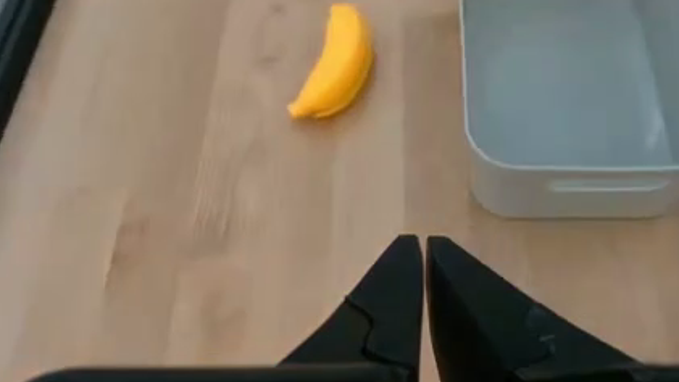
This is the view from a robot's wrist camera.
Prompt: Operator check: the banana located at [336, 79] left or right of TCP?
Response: left

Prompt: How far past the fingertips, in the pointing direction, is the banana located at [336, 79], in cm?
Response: approx. 24.3 centimetres

